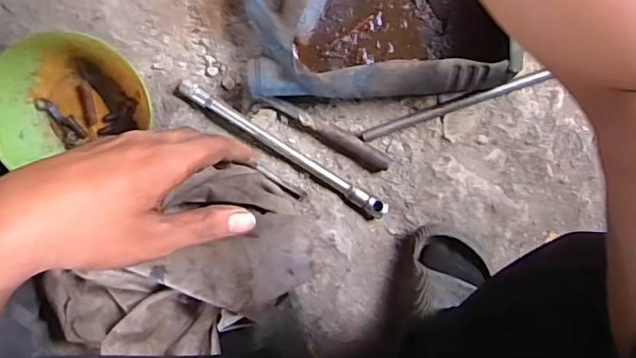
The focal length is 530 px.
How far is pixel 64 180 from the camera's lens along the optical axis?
261mm

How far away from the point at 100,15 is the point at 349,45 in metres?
0.324

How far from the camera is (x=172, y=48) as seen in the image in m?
0.687

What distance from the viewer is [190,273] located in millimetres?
559

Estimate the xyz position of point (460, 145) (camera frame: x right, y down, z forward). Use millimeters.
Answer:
(180, -42, 665)

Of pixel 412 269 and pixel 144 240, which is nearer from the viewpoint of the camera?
pixel 144 240

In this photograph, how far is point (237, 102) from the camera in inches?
27.26

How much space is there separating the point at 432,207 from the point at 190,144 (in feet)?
1.357

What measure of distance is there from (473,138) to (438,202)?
9.4 centimetres

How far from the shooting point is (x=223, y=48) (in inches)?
26.89

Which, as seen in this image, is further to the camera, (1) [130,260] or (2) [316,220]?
(2) [316,220]

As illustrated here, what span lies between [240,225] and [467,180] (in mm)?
414

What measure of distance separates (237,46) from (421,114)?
0.823 feet

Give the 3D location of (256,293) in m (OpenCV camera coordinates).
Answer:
(-0.066, 0.123, 0.567)

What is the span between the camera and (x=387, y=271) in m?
0.677

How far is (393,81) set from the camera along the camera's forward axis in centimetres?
60.4

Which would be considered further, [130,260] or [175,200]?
[175,200]

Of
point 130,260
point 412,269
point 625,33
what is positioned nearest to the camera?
point 625,33

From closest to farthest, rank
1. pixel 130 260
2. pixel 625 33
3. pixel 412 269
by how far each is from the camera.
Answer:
pixel 625 33
pixel 130 260
pixel 412 269

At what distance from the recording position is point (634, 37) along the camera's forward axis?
24.8cm

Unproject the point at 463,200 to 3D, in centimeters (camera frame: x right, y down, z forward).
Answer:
(17.8, 2.7, 64.7)

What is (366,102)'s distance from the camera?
673 mm

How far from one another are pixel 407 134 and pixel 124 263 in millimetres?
463
